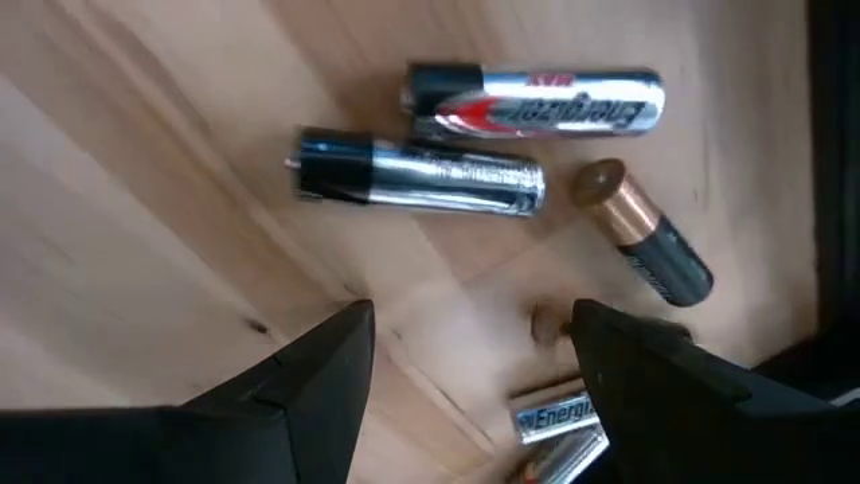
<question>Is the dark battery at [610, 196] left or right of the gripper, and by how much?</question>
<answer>27 mm right</answer>
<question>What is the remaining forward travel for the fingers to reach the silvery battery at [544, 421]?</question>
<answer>About 9 mm</answer>
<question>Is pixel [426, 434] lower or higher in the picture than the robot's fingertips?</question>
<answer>Lower</answer>
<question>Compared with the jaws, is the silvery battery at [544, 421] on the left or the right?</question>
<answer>Right</answer>
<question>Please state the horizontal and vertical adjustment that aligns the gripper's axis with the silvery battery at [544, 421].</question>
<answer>22 mm right and 42 mm down</answer>
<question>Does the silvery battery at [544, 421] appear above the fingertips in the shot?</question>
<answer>No</answer>
